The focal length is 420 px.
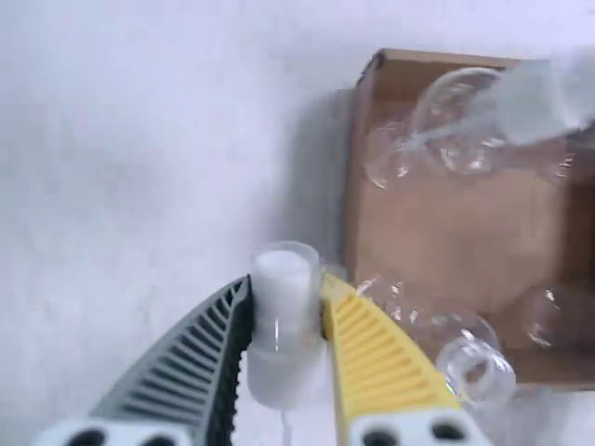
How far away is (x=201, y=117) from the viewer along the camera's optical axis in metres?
0.225

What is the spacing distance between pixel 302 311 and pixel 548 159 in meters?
0.180

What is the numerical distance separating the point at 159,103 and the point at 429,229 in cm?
16.0

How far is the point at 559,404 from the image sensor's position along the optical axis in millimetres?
241

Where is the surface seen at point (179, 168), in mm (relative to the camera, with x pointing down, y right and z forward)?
(-27, -58, 226)

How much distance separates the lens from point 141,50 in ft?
0.720

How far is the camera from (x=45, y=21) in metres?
0.214

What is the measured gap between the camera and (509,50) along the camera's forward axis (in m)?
0.224

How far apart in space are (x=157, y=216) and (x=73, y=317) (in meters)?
0.071

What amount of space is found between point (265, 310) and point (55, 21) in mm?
192

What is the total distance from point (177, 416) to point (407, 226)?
17.7 cm

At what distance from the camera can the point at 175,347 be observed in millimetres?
98

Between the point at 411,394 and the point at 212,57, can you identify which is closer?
the point at 411,394

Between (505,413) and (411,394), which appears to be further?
(505,413)

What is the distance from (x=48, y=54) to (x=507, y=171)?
24.7 cm

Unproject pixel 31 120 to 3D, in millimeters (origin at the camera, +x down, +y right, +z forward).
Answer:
(-51, -134, 221)

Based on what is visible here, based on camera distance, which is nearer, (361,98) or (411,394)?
(411,394)

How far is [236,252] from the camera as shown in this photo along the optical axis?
0.232 metres

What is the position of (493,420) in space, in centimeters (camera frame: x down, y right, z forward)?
(11.4, 11.5, 23.9)

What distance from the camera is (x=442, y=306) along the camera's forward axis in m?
0.233

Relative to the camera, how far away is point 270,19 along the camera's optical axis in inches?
8.70
